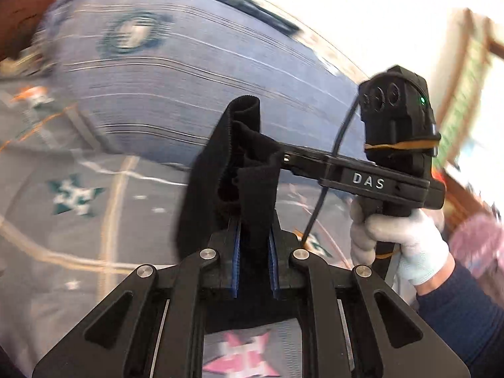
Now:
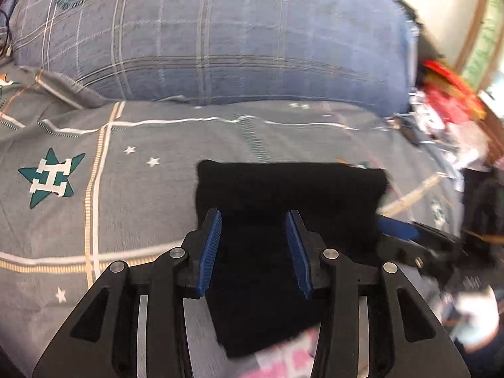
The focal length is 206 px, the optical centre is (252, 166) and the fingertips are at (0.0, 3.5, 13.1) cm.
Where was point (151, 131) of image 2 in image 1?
[156, 186]
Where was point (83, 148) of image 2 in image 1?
[102, 183]
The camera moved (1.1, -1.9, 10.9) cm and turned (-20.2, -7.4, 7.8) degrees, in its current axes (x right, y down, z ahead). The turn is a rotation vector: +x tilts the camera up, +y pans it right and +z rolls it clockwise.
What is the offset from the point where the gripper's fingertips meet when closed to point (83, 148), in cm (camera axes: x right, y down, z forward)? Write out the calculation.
Same point in image 1: (102, 183)
Lens distortion: too large to triangulate
Depth ≈ 22.0 cm
Right of the camera ≈ -24.3 cm
Down from the camera ≈ -2.7 cm
Offset = (right, down, depth) - fingertips = (-24.3, -2.7, 22.0) - (0.0, 3.5, 13.1) = (-24.3, -6.2, 8.9) cm
Would the fingertips close on that exact spot? no
